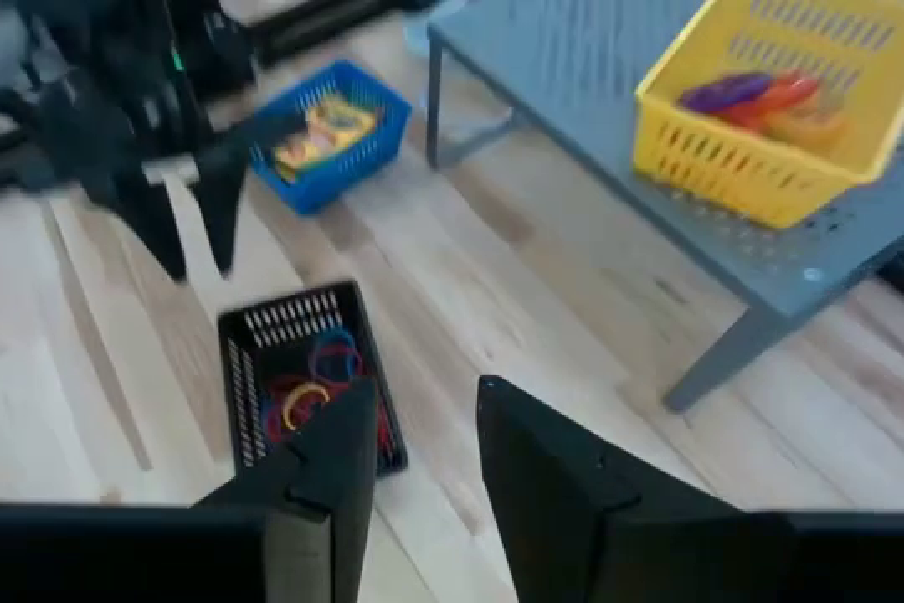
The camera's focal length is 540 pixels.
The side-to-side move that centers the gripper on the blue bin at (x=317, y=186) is 0.07 meters left.
